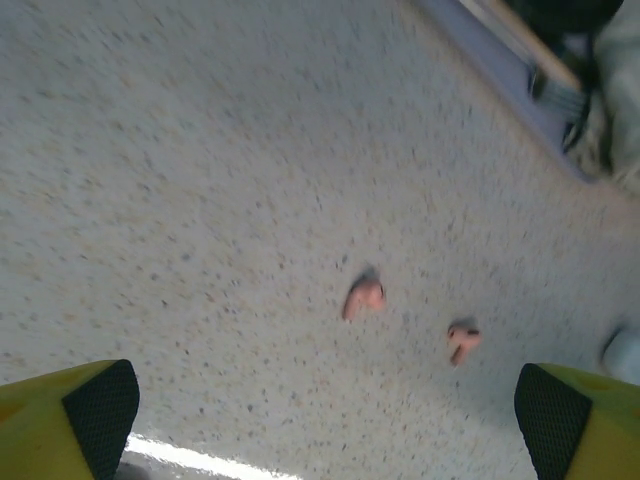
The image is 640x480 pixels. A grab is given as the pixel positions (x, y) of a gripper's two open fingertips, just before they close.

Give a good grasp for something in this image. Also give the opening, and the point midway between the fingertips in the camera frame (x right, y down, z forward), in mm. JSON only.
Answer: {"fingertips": [[364, 255], [369, 335]], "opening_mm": 52, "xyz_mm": [30, 36, 250]}

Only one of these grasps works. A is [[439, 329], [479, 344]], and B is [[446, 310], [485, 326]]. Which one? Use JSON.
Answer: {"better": "A", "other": "slips"}

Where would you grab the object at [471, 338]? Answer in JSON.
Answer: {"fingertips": [[432, 330], [484, 345]]}

